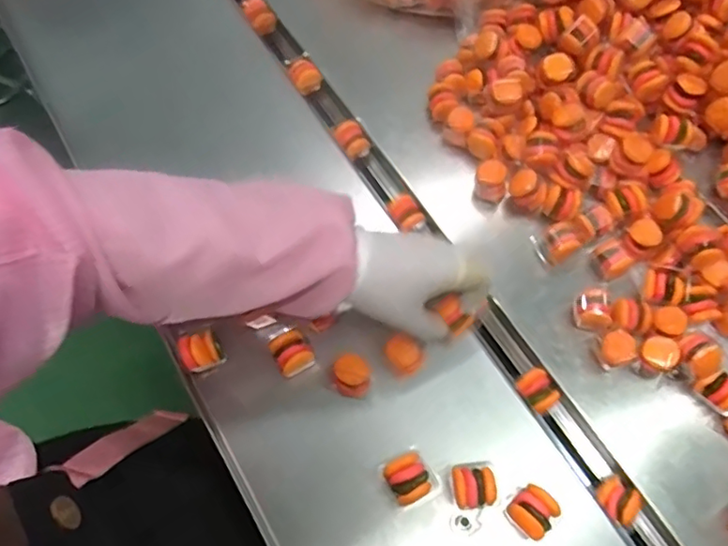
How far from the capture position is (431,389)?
49.3 cm

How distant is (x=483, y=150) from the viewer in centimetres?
57.3

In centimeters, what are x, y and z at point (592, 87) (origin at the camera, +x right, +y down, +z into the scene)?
(21.6, -17.5, 54.9)

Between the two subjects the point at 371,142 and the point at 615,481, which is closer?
the point at 615,481

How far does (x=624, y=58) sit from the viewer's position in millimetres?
556

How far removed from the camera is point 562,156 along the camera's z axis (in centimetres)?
54.4

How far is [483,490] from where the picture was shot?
1.439 ft

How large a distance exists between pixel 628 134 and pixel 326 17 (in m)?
0.37

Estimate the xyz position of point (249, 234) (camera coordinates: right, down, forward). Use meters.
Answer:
(-0.074, -0.025, 0.374)

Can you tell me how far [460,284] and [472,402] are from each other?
11.5 centimetres

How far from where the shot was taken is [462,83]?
0.59 m

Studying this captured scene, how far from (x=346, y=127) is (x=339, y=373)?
0.25 m

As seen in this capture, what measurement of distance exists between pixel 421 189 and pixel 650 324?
0.24m

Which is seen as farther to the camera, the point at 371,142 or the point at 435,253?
the point at 371,142

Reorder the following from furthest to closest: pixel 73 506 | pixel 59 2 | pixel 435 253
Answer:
pixel 59 2 > pixel 435 253 > pixel 73 506

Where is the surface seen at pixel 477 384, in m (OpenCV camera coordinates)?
(0.096, 0.094, 0.491)

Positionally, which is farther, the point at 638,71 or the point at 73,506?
the point at 638,71

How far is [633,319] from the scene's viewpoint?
0.49 m

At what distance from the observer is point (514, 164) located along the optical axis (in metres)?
0.56

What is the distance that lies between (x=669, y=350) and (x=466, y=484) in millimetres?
205

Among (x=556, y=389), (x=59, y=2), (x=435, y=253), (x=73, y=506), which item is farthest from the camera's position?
(x=59, y=2)

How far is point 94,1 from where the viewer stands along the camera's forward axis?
127.0 centimetres

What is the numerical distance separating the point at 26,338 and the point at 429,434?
1.037 feet
